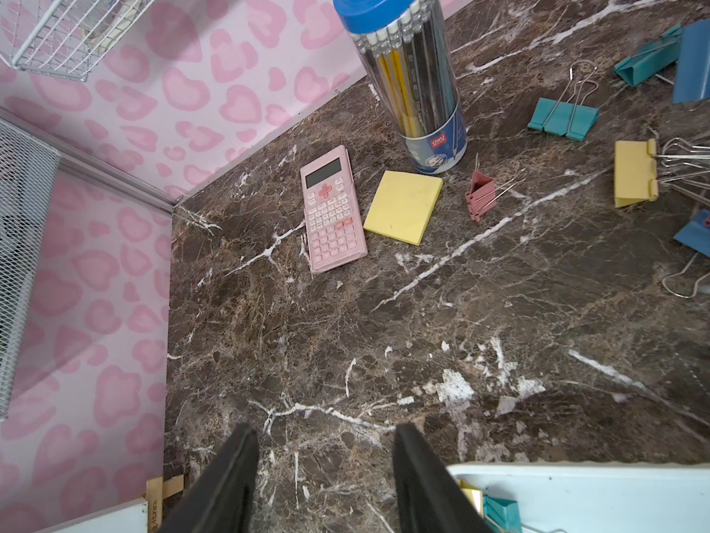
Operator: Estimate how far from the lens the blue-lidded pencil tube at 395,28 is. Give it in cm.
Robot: About 20.7 centimetres.
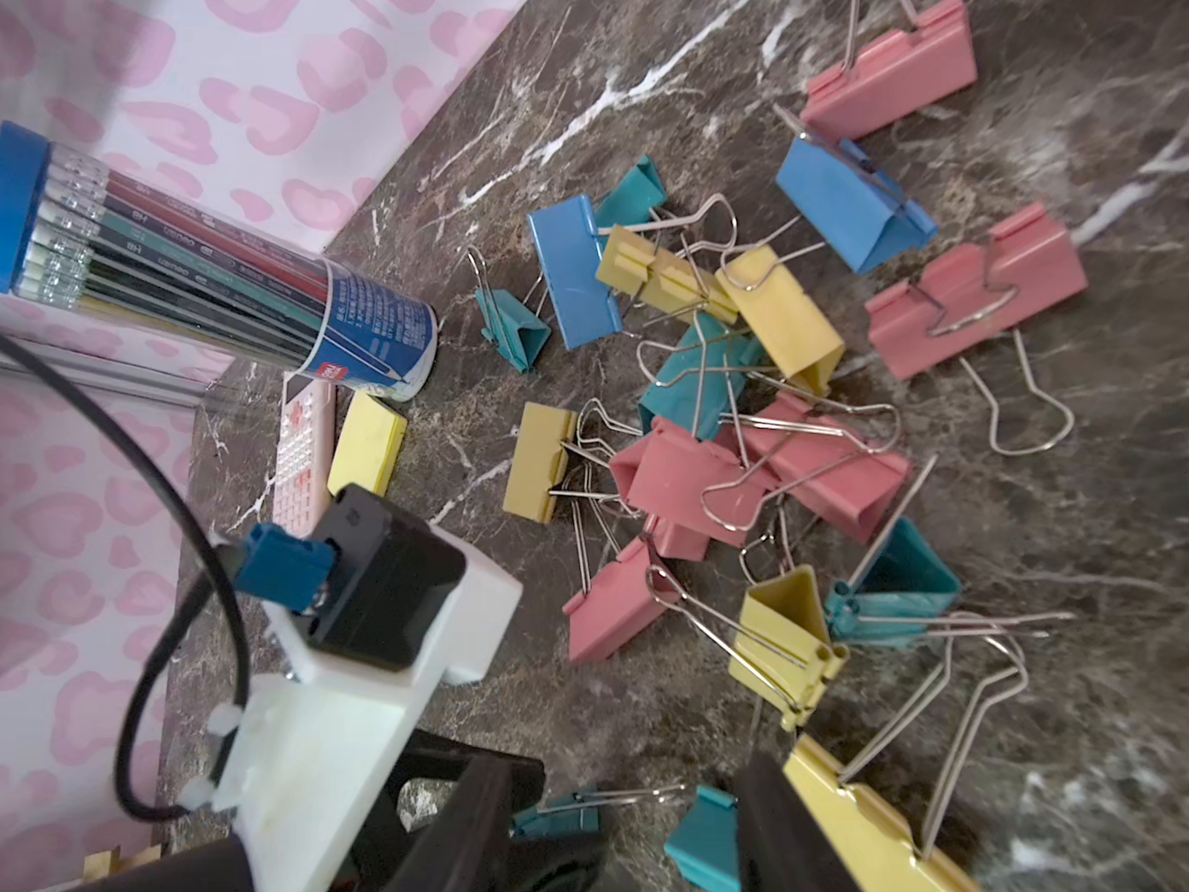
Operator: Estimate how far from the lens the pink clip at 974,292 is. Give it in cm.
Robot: About 15.7 centimetres.
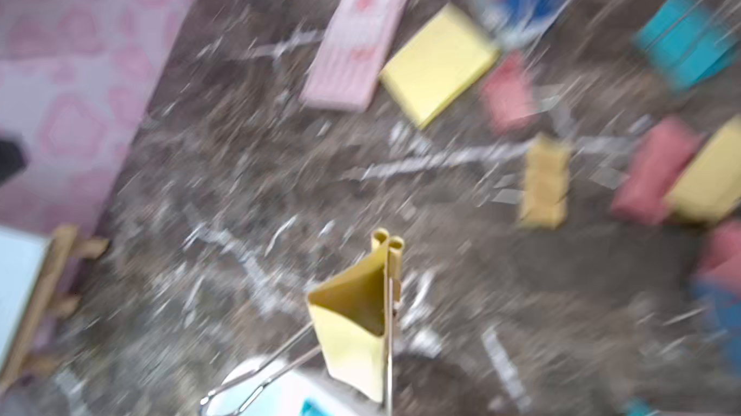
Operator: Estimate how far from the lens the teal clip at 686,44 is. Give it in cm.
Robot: About 22.1 centimetres.
